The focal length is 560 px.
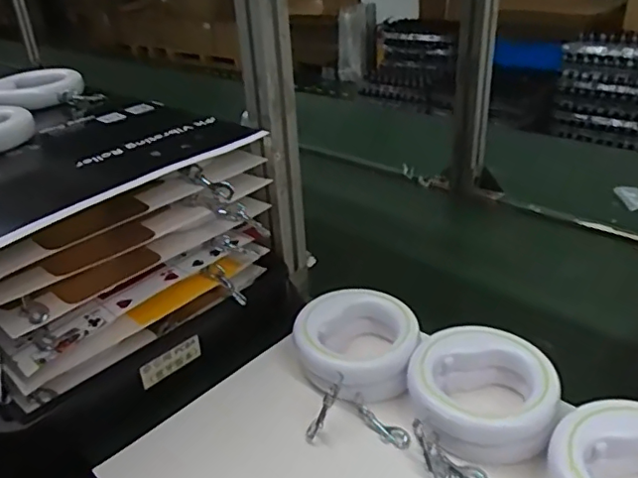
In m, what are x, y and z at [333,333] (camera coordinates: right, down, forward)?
(0.017, 0.109, 0.643)

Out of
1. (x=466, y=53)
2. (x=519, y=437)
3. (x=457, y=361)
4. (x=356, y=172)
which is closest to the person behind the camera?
(x=519, y=437)

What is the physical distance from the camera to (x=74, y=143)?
667mm

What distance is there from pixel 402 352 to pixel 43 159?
0.475m

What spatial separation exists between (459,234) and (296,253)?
42.3 cm

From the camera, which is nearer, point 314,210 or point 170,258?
point 170,258

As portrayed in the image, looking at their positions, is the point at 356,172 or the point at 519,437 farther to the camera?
the point at 356,172

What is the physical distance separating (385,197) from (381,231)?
82 millimetres

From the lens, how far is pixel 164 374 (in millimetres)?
609

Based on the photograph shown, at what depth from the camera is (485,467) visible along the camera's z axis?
514 millimetres

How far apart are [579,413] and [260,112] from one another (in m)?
0.422

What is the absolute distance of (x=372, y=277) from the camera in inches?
49.88

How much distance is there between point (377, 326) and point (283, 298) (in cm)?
12.3

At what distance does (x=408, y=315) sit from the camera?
1.997 feet

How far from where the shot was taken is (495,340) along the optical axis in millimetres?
564

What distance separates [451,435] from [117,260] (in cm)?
35.4

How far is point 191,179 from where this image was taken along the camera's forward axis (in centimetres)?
56.6

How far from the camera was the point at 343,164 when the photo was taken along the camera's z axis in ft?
3.766

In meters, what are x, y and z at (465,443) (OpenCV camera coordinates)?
(0.133, 0.186, 0.517)

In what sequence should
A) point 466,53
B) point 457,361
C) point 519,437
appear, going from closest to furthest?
point 519,437
point 457,361
point 466,53

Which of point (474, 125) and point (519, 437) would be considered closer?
point (519, 437)

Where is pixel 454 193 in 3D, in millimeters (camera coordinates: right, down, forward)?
(244, -81, 1028)

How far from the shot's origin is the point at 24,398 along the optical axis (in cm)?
52.2
